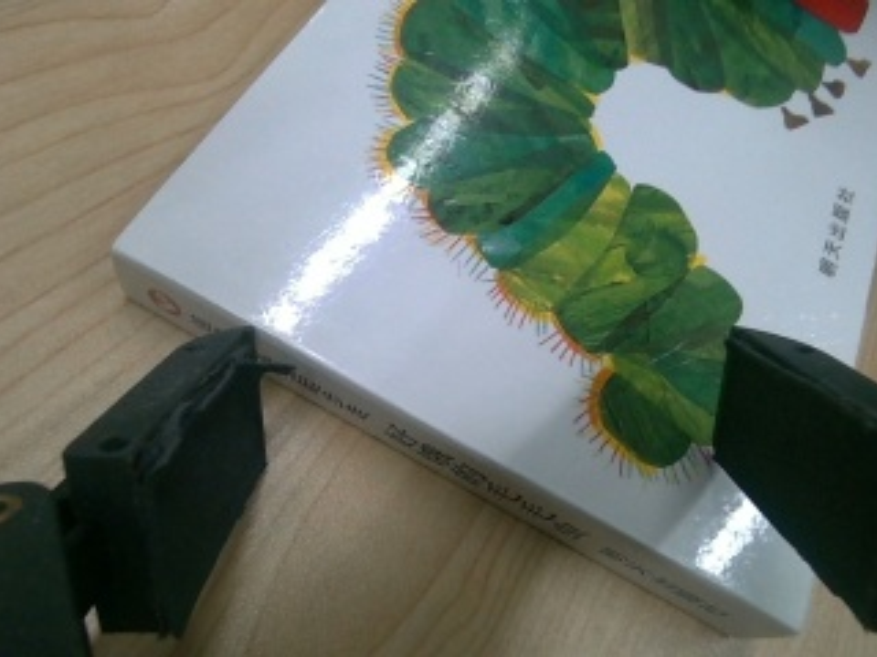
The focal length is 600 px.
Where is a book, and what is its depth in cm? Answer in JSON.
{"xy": [511, 190], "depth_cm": 10.7}
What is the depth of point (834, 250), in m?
0.13
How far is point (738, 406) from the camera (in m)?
0.09
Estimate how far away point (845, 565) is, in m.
0.07
